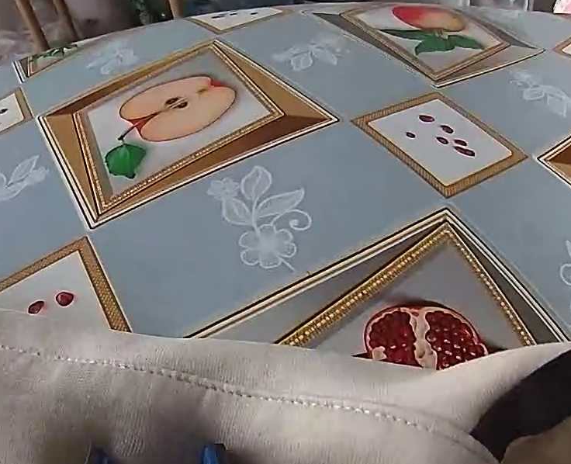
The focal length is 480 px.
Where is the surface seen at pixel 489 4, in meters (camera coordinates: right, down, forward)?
(0.701, -0.763, 1.336)

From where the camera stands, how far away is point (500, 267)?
0.175 meters

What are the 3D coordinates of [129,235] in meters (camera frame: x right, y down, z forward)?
(-0.064, 0.001, 0.193)

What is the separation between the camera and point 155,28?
0.355 metres

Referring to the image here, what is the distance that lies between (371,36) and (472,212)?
177mm

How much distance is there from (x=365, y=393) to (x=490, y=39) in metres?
0.318

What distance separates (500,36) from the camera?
32.9 cm

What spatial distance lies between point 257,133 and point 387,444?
17.3cm

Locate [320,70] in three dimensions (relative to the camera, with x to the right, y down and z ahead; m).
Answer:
(0.026, -0.100, 0.284)

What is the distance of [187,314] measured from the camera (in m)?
0.163

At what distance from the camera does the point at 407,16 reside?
0.344 metres

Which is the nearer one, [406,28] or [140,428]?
[140,428]

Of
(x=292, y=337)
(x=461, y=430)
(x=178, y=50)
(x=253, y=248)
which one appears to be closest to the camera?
(x=461, y=430)

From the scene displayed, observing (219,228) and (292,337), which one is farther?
(219,228)

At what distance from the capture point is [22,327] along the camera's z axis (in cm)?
12.7

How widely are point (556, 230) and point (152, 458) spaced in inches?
7.37

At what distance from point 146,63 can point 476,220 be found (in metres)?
0.235

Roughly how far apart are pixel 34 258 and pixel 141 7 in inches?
64.08

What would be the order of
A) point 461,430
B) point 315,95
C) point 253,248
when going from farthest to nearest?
point 315,95, point 253,248, point 461,430

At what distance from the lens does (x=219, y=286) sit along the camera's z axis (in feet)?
0.562

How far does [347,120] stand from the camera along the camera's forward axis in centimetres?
24.4

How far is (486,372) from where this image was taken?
0.110 m

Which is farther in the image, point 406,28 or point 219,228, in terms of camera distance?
point 406,28
